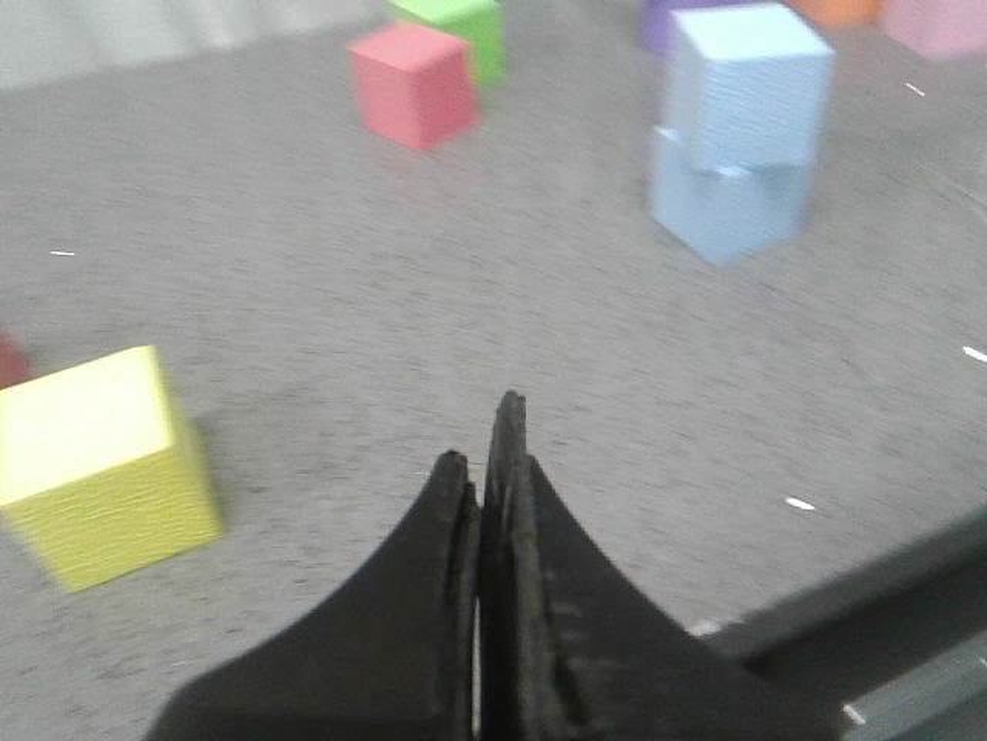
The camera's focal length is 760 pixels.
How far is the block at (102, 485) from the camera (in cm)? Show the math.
Physical size ≈ 8.3 cm
Edge pixels: (63, 371), (132, 569)
Size in the image = √((132 - 63)² + (569 - 371)²) = 210 px
Depth = focal length × physical size / size in the image = 760 × 8.3 / 210 = 30.0 cm
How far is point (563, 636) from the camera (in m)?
0.065
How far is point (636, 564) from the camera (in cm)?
30.0
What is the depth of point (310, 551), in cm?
31.1
